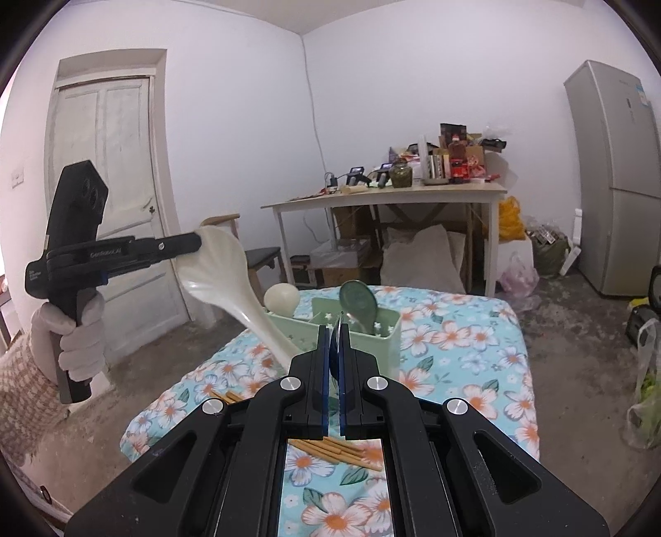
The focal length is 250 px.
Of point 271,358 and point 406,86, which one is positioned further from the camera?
point 406,86

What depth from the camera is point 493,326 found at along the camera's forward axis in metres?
0.38

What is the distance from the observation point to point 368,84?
1.80 m

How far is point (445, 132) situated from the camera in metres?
1.42

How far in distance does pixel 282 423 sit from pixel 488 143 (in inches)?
78.29

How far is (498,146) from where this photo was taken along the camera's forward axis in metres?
1.40

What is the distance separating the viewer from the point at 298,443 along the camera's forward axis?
0.807 ft

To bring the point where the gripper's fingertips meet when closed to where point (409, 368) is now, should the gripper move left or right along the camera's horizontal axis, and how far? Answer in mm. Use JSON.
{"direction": "right", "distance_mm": 105}

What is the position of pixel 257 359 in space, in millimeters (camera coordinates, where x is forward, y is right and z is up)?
(395, -135, -148)

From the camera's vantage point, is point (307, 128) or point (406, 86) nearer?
point (406, 86)

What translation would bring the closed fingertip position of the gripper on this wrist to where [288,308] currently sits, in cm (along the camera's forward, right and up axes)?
(22.8, -7.3, -1.6)

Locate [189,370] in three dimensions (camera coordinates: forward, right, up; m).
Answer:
(1.081, -0.773, -0.511)

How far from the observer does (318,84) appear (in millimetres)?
1980

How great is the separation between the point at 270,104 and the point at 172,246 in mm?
2156

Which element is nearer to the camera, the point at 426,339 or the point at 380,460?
the point at 380,460

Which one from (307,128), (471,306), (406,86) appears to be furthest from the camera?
(307,128)

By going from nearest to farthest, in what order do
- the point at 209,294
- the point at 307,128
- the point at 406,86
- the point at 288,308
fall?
the point at 209,294 < the point at 288,308 < the point at 406,86 < the point at 307,128

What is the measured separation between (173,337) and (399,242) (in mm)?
1574

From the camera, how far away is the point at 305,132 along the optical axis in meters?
2.14

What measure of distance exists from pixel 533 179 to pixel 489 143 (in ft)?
1.79

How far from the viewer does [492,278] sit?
2.754 feet

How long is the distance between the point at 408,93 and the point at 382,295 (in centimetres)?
201.5

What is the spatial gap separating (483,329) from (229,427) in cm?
42.7

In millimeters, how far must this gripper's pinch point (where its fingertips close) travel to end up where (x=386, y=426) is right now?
66

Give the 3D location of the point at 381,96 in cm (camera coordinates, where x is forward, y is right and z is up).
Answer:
(179.7, 37.9, 152.3)

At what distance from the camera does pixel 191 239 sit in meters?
0.20

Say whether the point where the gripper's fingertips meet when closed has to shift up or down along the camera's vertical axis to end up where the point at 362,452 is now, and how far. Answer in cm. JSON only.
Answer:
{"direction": "down", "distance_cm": 16.6}
